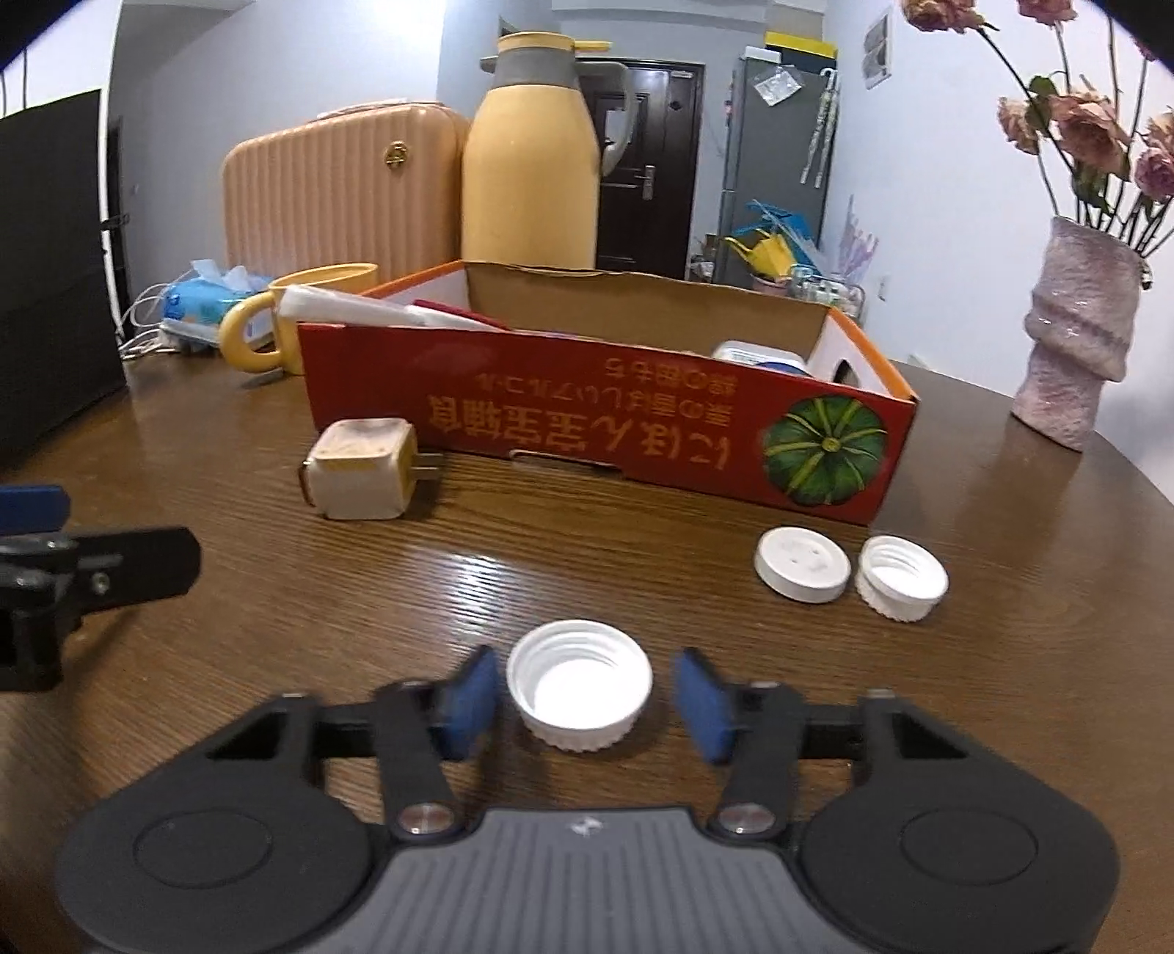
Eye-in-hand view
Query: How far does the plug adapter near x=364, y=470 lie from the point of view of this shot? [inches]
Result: roughly 8.7 in
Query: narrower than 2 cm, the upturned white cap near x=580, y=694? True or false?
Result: false
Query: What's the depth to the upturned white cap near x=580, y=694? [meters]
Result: roughly 0.143 m
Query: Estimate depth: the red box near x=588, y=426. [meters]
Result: roughly 0.261 m
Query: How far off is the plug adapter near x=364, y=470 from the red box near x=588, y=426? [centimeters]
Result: roughly 10.7 cm
